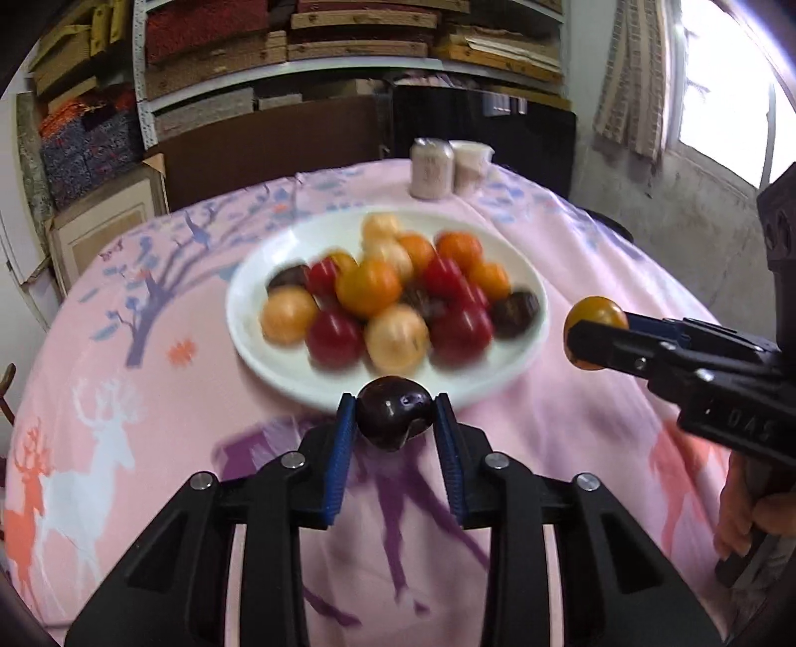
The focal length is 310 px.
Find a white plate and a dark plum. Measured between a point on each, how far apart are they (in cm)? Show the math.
White plate: pixel (248, 319), depth ≈ 20.8 cm
Dark plum: pixel (394, 418), depth ≈ 10.9 cm
Difference across the image ≈ 11.4 cm
Depth difference = 20.8 − 10.9 = 9.9 cm
Distance = √(difference across the image² + depth difference²) = √(11.4² + 9.9²) = 15.1 cm
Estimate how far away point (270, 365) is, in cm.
18.1
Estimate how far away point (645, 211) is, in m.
1.012
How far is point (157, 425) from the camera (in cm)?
16.6
